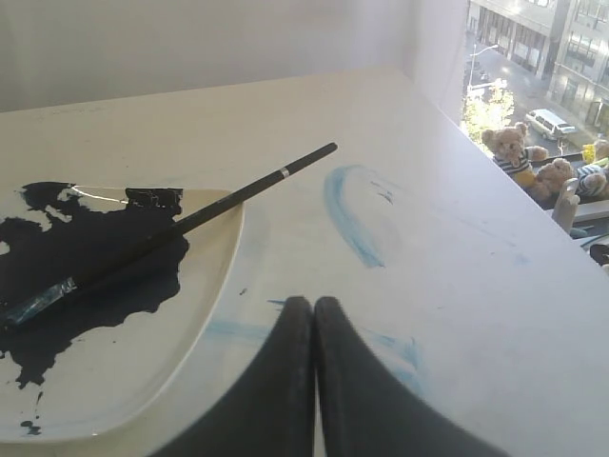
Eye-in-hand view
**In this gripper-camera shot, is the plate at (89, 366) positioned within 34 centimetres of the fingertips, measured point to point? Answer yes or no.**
Yes

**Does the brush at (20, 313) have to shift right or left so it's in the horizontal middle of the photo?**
Right

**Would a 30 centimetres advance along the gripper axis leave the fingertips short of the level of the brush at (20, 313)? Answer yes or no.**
No

